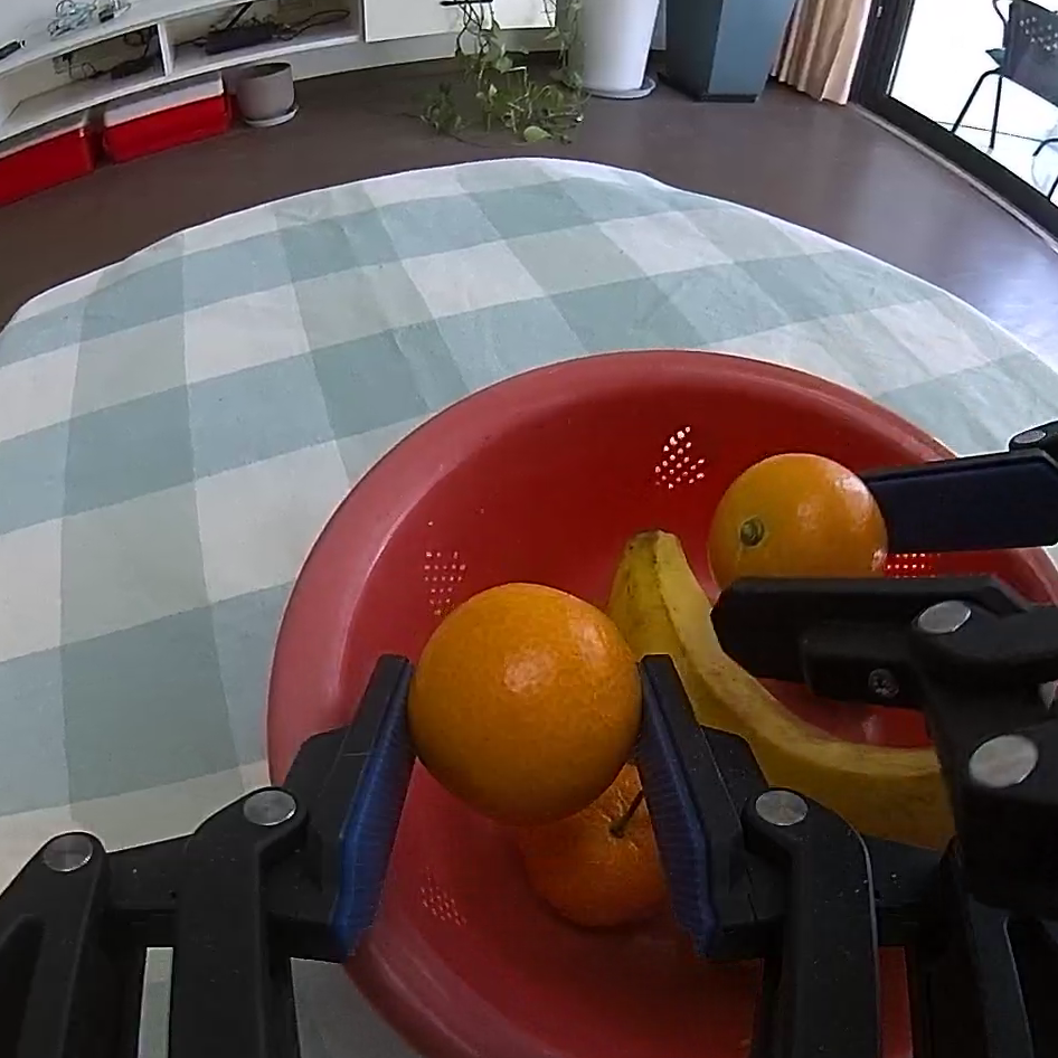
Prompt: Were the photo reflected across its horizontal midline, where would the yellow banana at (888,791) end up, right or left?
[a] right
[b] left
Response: [a] right

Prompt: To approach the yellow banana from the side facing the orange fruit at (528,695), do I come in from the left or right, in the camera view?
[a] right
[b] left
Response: [b] left

